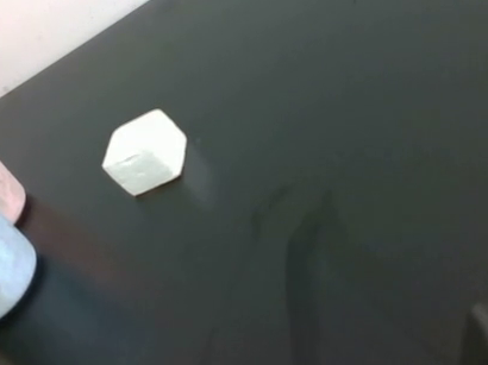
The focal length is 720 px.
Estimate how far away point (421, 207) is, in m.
0.287
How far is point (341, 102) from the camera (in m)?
0.358
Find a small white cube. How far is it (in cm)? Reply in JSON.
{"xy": [144, 156], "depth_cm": 38.7}
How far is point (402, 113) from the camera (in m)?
0.328
